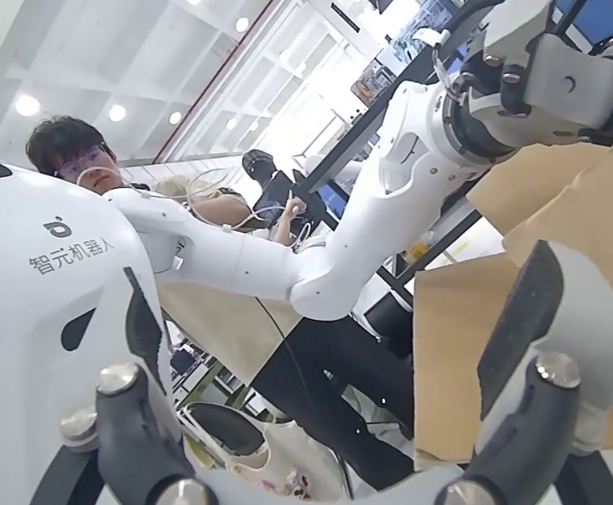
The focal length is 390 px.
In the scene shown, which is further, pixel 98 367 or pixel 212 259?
pixel 212 259

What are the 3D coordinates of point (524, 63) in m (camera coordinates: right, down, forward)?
(0.109, -0.094, 0.182)

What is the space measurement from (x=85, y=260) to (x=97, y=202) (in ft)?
0.31

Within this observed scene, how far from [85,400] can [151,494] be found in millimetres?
30

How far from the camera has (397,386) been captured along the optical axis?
1281 mm

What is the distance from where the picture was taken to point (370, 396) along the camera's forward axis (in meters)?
1.29

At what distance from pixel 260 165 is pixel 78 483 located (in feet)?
6.82

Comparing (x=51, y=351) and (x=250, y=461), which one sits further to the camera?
(x=250, y=461)

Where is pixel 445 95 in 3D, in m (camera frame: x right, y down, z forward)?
(0.102, -0.115, 0.281)

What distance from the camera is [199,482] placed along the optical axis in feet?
0.21

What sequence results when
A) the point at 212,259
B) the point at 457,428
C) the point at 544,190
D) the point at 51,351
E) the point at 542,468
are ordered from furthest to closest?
the point at 212,259 → the point at 544,190 → the point at 51,351 → the point at 457,428 → the point at 542,468

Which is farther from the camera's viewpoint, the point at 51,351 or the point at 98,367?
the point at 51,351

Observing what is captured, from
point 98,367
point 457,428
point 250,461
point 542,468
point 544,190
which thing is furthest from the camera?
point 250,461

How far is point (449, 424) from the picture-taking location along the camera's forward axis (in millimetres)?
236

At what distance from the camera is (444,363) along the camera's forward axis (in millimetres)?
290

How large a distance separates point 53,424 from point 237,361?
2.499 feet

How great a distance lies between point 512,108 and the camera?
20.0 cm

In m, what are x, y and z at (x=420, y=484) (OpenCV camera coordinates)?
(0.018, 0.038, 0.063)

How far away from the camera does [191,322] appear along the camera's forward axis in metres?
1.03

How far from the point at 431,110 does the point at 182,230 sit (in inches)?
15.79

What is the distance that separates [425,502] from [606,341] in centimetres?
4.8

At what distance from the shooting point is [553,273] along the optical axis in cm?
8.1

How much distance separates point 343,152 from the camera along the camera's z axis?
0.94 m
